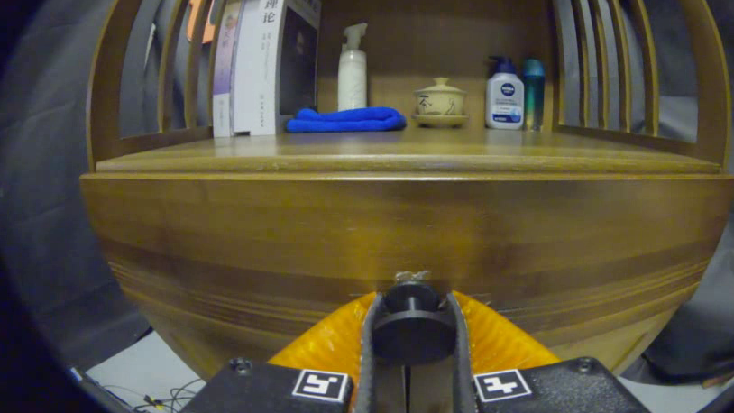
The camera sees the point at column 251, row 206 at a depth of 0.151m.
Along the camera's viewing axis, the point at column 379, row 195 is 0.139m out.
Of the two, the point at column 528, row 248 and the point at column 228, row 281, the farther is the point at column 228, row 281.
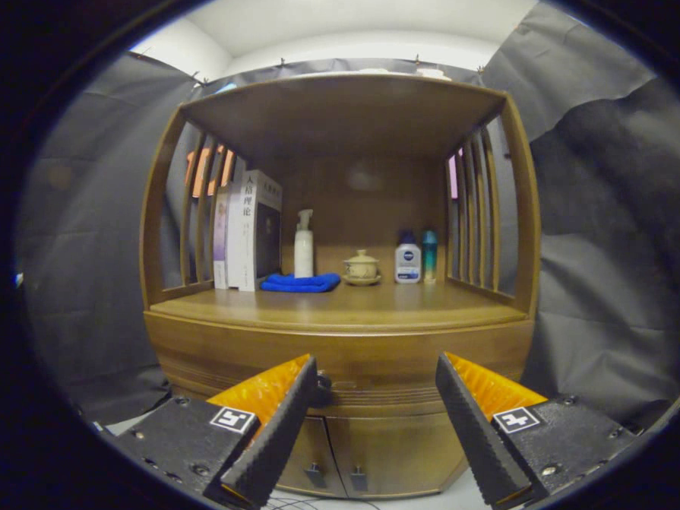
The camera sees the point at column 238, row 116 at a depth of 0.362m.
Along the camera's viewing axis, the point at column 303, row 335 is 0.251m out.
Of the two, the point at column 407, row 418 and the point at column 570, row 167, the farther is the point at column 570, row 167.
